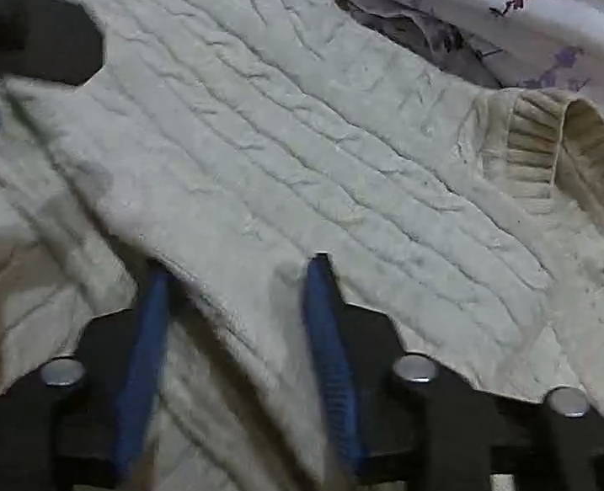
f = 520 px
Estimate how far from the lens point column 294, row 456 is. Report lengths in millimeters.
Looking through the camera, point column 294, row 456 is about 134mm away.

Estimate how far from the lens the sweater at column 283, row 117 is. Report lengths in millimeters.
Looking through the camera, the sweater at column 283, row 117 is about 178mm away.

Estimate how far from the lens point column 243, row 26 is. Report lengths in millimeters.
Looking through the camera, point column 243, row 26 is about 189mm away.

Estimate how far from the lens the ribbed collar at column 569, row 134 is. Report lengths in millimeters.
Looking through the camera, the ribbed collar at column 569, row 134 is about 205mm away.

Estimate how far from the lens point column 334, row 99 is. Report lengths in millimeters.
Looking through the camera, point column 334, row 99 is about 188mm away.

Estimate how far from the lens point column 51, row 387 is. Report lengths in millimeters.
Looking through the camera, point column 51, row 387 is about 78mm away.

